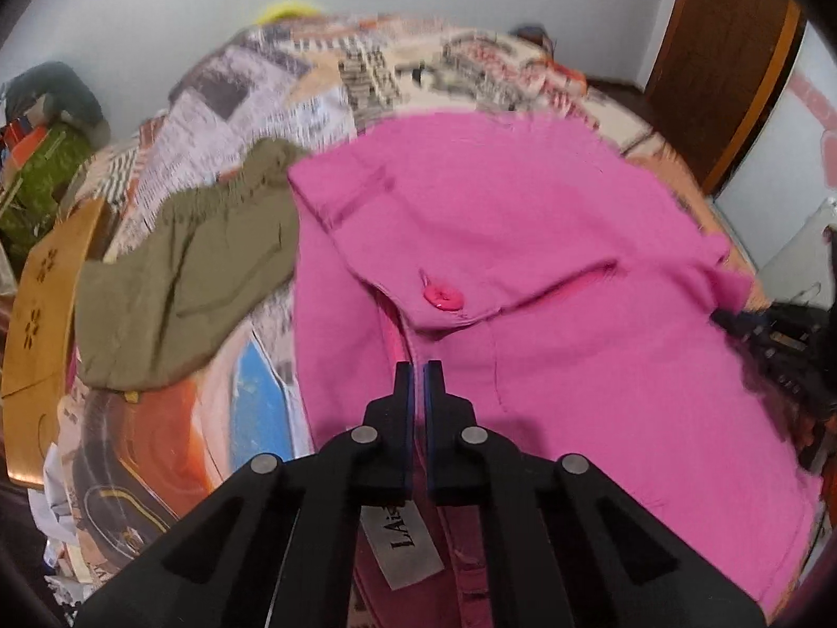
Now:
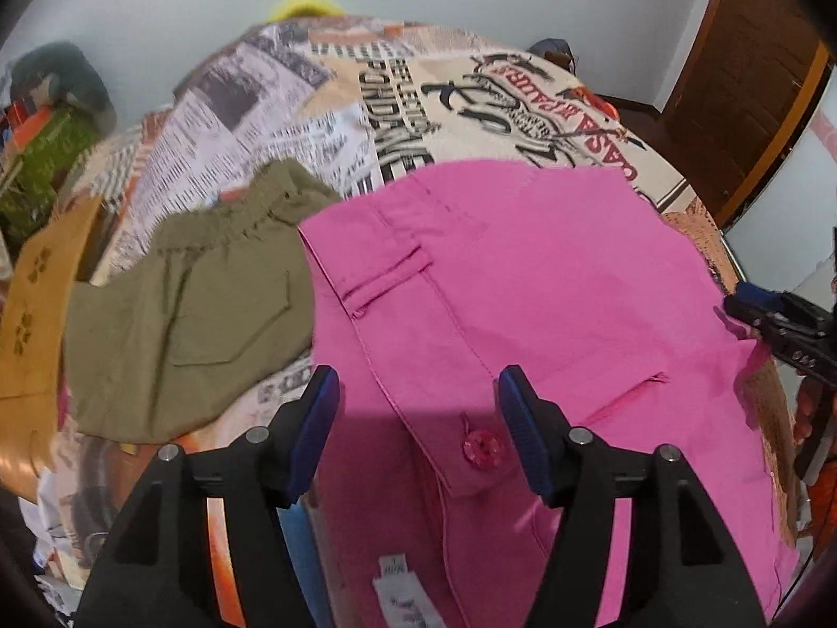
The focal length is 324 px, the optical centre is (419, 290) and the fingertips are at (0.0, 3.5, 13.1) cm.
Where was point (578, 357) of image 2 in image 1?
[532, 244]
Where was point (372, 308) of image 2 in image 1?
[345, 220]
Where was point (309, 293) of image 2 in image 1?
[298, 232]
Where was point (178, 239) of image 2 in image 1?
[182, 211]
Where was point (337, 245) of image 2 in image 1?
[318, 182]
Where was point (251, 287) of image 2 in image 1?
[247, 239]
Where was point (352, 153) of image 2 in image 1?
[334, 127]
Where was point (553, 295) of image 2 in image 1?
[503, 200]
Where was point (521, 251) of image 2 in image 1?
[472, 172]
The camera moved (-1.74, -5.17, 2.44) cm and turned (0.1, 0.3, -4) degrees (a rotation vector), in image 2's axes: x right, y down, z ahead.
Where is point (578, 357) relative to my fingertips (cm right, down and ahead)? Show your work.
Match in image 1: (532, 244)
Lens distortion: too large to triangulate
Estimated depth ≈ 13.8 cm
Right of the camera ≈ 7.5 cm
Down from the camera ≈ 3.2 cm
From the fingertips = (right, down, depth) - fingertips = (7.5, 3.2, 13.8) - (0.0, 3.5, 13.1) = (7.5, -0.3, 0.7) cm
Between the fingers? no
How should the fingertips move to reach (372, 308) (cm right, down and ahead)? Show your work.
Match in image 1: (345, 220)
Lens distortion: small
Corrected for the turn = (345, 220) rotated by (-0.1, -0.3, 4) degrees = (348, 215)
Disparity in y = 215 - 308 = -93 px
Pixels from centre = 215 - 290 = -75 px
Depth = (focal length × move down - pixels from centre × move ahead) / disparity = (324 × (-5.17) - (-75) × 2.44) / (-93) = (-1675.08 - (-183)) / (-93) = -1492.08 / (-93) = 16.0 cm
Right of the camera = (x - centre x) × depth / focal length = (372 - 419) × 16.0 / 324 = -2.3 cm
Down from the camera = (y - centre y) × depth / focal length = (308 - 290) × 16.0 / 324 = 0.9 cm
From the fingertips = (right, down, depth) - fingertips = (-2.3, 0.9, 16.0) - (0.0, 3.5, 13.1) = (-2.3, -2.6, 2.9) cm
Between the fingers? no
